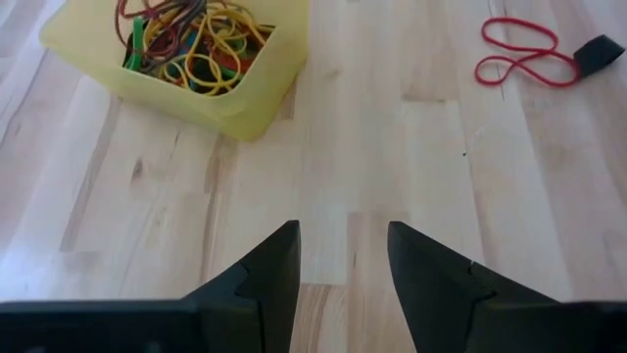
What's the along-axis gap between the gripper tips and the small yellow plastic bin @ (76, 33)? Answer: 8.7 inches.
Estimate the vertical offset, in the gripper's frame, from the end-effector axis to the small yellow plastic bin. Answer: Up by 3.3 inches.
